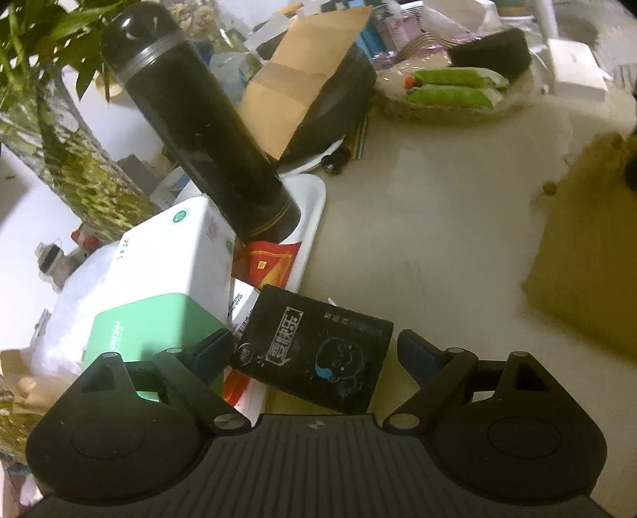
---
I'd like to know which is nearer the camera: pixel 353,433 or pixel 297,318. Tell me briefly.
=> The nearer one is pixel 353,433.
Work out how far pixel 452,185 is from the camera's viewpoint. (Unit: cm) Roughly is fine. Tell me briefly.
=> That's 21 cm.
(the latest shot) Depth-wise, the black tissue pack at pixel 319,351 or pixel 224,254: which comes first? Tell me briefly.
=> Looks like the black tissue pack at pixel 319,351.
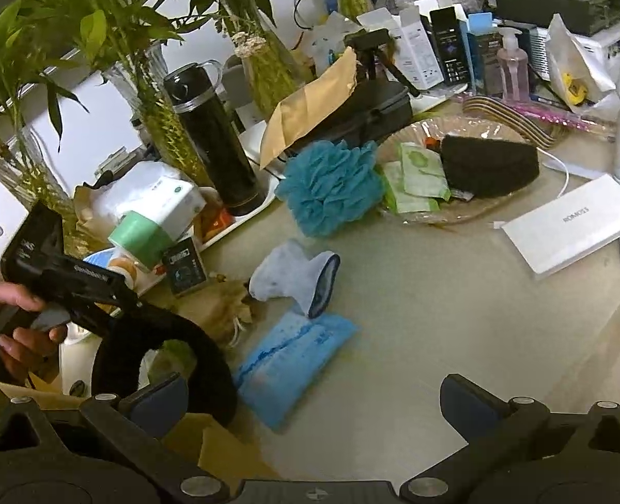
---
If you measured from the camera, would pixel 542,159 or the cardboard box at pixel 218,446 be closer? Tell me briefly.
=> I'd say the cardboard box at pixel 218,446.
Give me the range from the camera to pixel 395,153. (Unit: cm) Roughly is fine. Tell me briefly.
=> Close to 51 cm.
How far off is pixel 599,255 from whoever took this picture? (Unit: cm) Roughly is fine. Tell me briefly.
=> Around 32 cm.
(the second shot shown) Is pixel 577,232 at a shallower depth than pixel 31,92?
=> yes
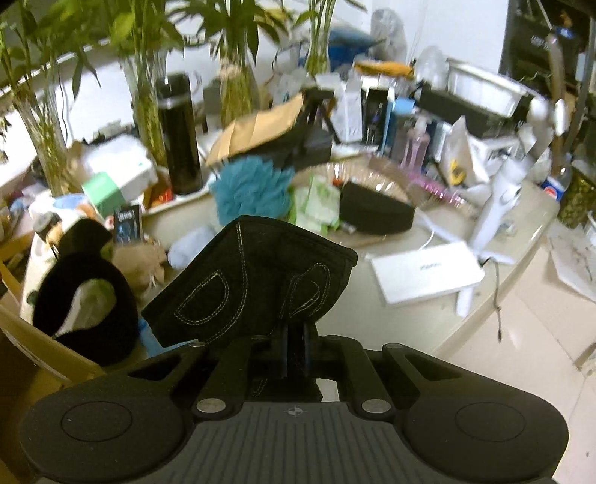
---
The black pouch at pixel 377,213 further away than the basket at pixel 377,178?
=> no
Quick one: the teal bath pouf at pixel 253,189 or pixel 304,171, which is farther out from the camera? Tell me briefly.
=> Pixel 304,171 is deeper.
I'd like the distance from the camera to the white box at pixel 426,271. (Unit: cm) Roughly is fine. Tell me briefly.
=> 34 cm or so.
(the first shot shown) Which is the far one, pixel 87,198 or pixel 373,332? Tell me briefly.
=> The farther one is pixel 87,198.
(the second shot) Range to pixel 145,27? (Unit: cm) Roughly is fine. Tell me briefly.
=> 46 cm.
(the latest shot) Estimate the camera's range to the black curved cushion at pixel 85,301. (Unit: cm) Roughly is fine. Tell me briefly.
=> Its depth is about 29 cm.
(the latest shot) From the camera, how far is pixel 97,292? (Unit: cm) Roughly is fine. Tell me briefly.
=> It's roughly 30 cm from the lens.
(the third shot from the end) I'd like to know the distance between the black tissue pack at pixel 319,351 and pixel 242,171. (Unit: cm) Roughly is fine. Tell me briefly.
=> They're about 15 cm apart.
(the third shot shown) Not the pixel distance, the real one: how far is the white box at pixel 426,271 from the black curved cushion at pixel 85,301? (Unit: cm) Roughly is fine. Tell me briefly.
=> Around 46 cm, point to point.
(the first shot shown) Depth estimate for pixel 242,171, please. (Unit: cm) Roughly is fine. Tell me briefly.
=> Depth: 22 cm.
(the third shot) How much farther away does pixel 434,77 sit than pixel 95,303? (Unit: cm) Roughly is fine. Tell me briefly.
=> 39 cm farther.
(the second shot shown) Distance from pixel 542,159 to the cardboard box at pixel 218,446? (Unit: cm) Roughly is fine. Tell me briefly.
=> Just about 48 cm.
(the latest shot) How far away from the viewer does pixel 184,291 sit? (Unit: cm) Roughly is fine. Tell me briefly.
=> Close to 14 cm.
